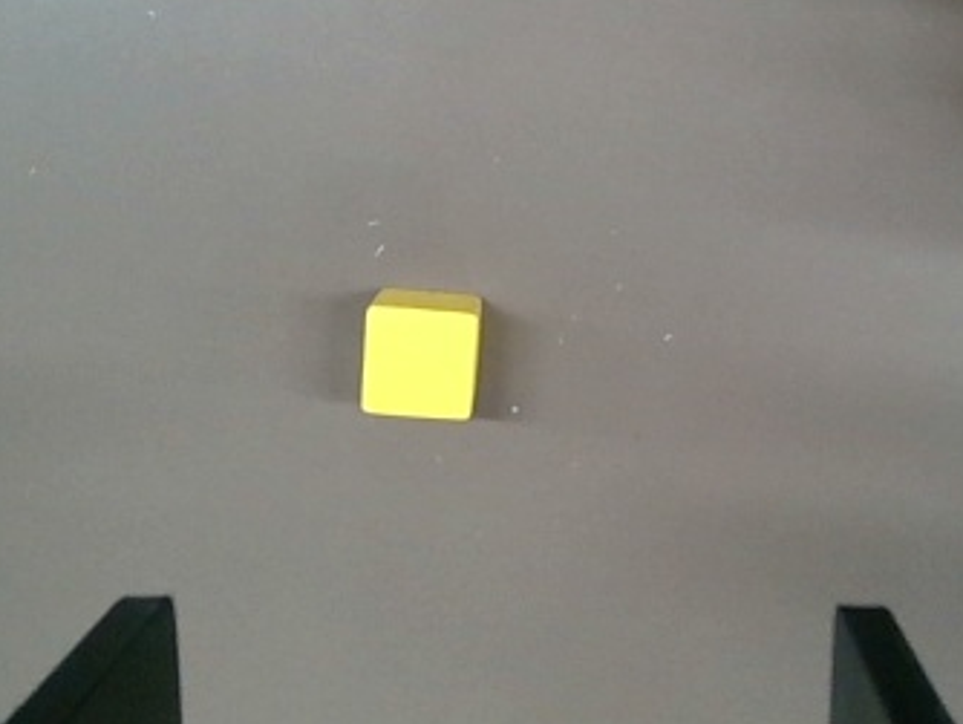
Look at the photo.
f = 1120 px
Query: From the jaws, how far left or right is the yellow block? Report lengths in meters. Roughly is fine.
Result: 0.06 m to the left or so.
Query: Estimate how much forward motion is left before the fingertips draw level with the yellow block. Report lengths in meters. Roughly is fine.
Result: Roughly 0.32 m ahead of the tips.
